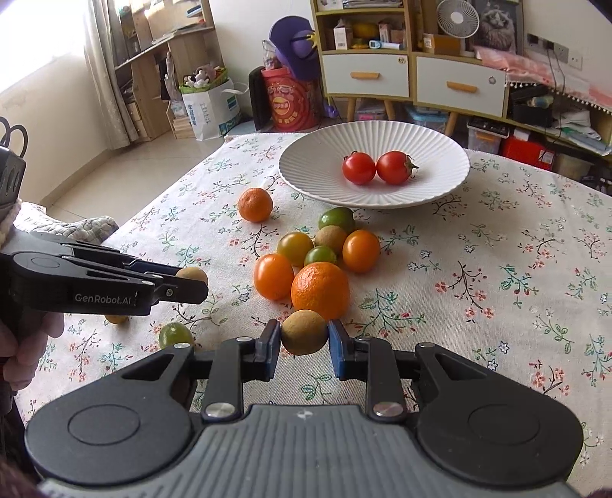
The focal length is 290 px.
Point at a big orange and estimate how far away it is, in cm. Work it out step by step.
Location: (320, 290)
Edge pixels: (294, 279), (350, 299)
Size in the image = √((350 - 294)² + (299 - 279)²) = 59 px
Real size ≈ 3.9 cm
Distance from the camera = focal length · real size / size in the image = 290 · 3.9 / 59 = 19.2 cm
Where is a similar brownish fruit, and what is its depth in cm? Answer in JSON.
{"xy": [305, 331], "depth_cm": 12.4}
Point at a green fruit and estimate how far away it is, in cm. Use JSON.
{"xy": [174, 334], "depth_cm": 18.1}
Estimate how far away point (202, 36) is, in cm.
127.3
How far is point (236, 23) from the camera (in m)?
1.165
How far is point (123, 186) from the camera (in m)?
1.316
